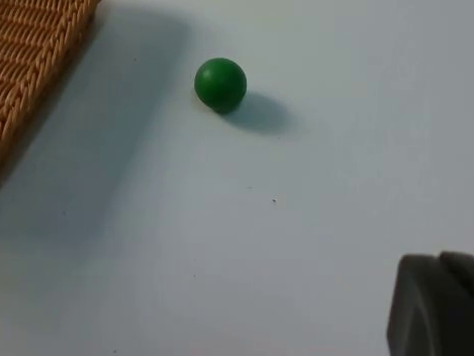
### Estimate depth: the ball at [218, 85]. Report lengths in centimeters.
The camera is 48.6 cm from the ball at [218, 85].

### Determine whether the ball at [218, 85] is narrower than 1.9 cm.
No.

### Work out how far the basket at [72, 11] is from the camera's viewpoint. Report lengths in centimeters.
Somewhere near 51.5 cm.

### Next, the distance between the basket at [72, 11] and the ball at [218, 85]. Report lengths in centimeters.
Close to 14.0 cm.

